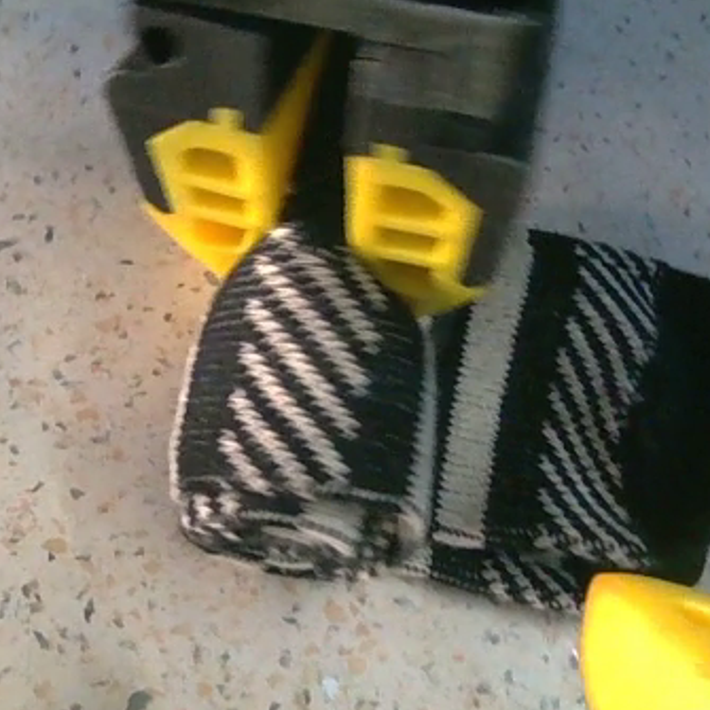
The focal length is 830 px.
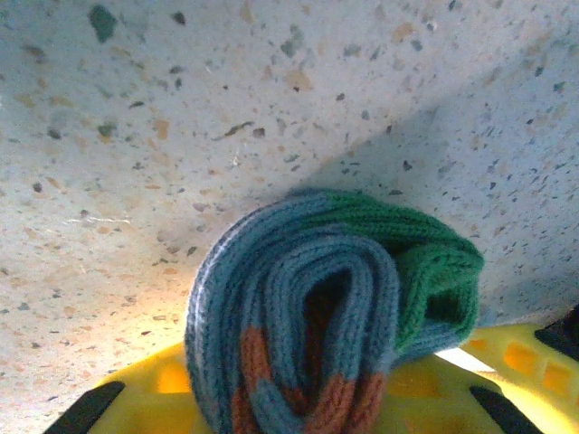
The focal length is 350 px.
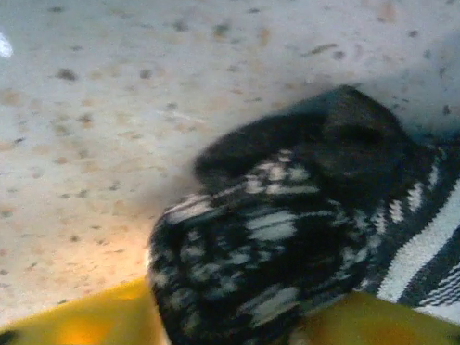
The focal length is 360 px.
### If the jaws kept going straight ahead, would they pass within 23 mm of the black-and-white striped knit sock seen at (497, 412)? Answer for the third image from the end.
No

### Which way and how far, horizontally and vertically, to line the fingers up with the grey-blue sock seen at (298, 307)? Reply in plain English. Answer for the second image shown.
It needs 1 mm to the right and 29 mm up.

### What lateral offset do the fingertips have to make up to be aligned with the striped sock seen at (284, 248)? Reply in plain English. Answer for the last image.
Something like 10 mm to the right.

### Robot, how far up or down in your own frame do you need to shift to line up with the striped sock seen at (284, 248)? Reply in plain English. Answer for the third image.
The striped sock seen at (284, 248) is 25 mm up.

